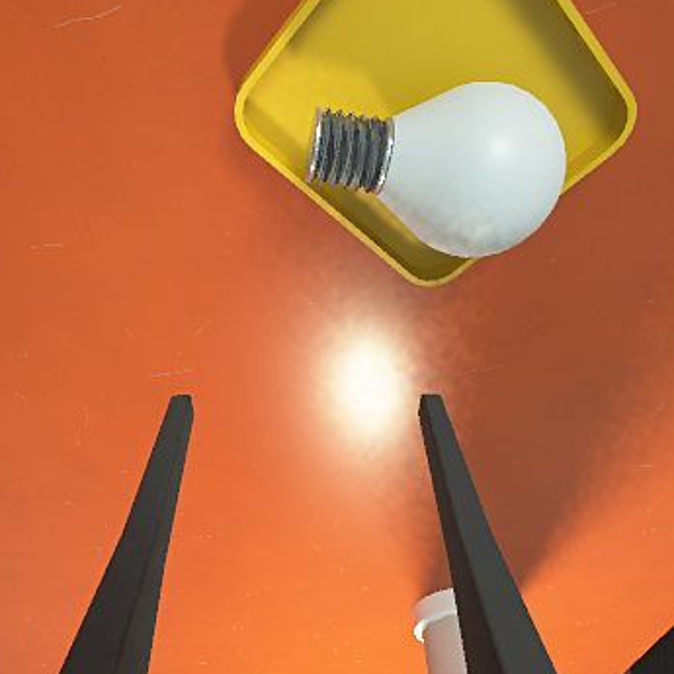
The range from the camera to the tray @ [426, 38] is 19.8 cm.
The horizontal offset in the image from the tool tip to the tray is 4.3 cm right.
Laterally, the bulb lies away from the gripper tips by 4.6 cm right.
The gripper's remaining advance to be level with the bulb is 6.4 cm.
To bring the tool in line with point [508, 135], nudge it right.
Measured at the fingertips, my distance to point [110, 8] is 15.4 cm.
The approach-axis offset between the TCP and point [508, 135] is 6.4 cm.
